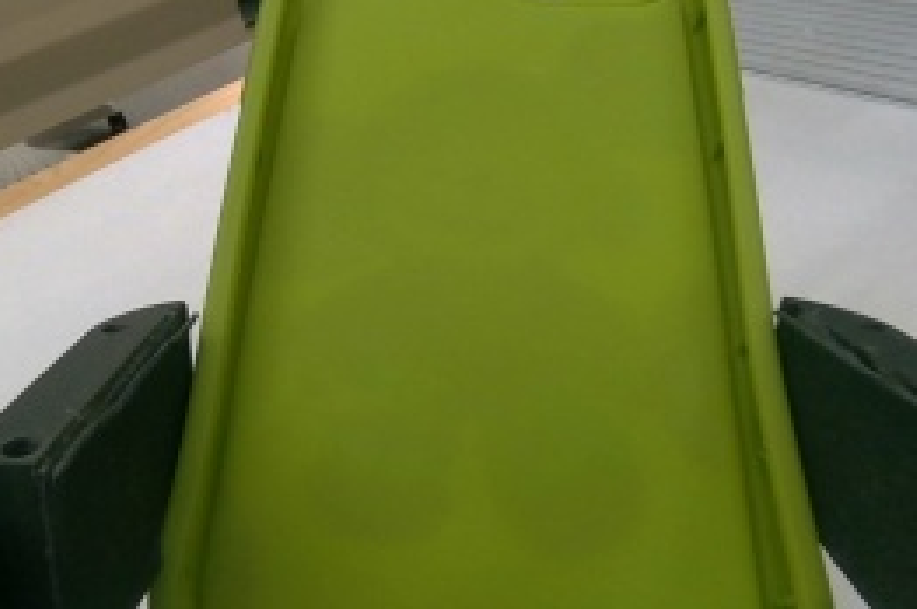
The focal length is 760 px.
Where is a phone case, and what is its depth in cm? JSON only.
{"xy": [495, 533], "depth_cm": 8.4}
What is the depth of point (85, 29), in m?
1.33
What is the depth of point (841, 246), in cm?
23.8
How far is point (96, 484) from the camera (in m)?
0.07
